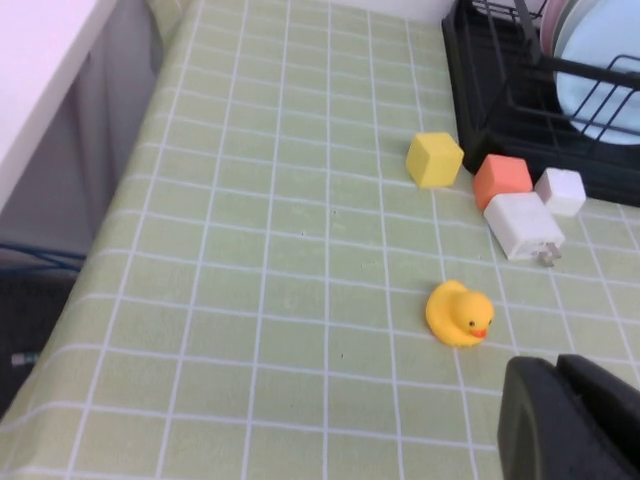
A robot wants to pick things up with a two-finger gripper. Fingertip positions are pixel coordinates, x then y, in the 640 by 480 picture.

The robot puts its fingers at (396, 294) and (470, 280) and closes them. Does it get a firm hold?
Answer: No

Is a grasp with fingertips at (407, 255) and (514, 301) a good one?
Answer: No

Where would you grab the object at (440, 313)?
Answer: [[395, 297], [511, 340]]

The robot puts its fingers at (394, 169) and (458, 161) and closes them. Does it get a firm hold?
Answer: Yes

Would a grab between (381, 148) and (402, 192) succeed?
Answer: No

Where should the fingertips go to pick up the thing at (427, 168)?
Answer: [[395, 174], [471, 177]]

